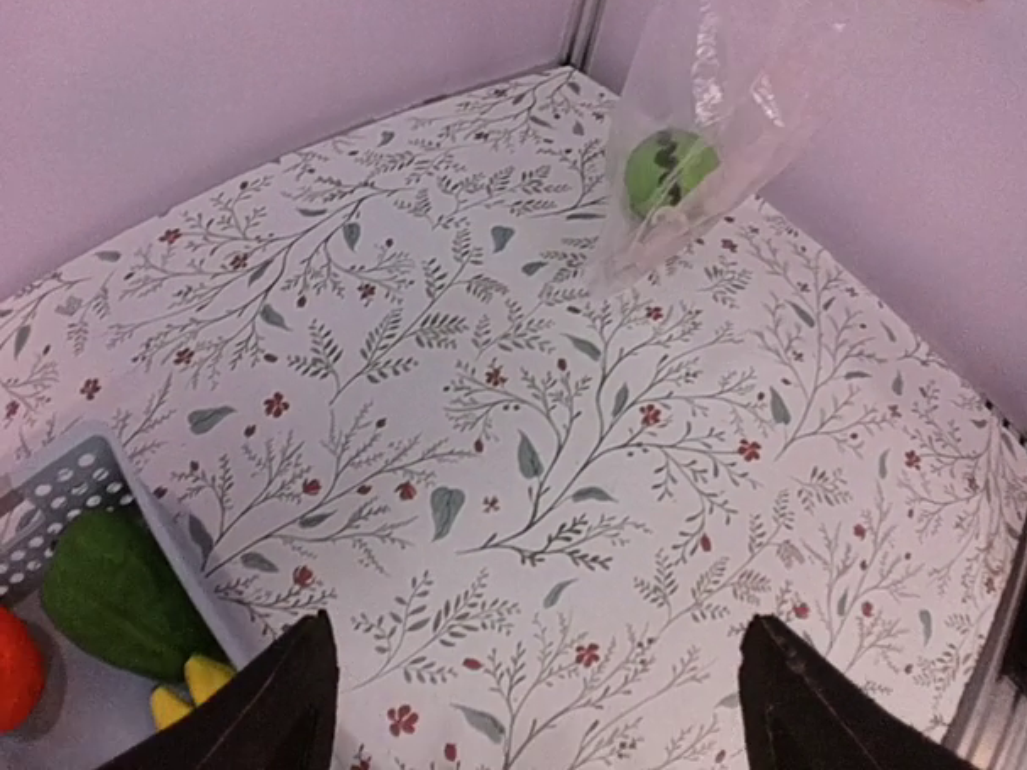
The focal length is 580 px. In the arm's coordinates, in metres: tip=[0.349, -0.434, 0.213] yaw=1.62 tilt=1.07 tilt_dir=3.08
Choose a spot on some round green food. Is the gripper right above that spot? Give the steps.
Round green food: pixel (114, 599)
Going straight down, the gripper lands at: (462, 688)
Offset right in the image ≈ -0.166 m
Offset up in the image ≈ 0.012 m
Image right, in the arm's axes = (cos(yaw), sin(yaw)) = (cos(1.62), sin(1.62)) = (-0.049, 0.999)
Image up, in the arm's axes = (-sin(yaw), cos(yaw)) = (-0.999, -0.049)
Move = offset right × image right + offset up × image up = -0.166 × (-0.049, 0.999) + 0.012 × (-0.999, -0.049) = (-0.004, -0.166) m
New position = tip + move = (0.349, -0.434) + (-0.004, -0.166) = (0.345, -0.600) m
Distance to move = √((-0.004)² + (-0.166)²) = 0.166 m
Lined up (within 0.02 m)? 0.166 ≥ 0.02, so no
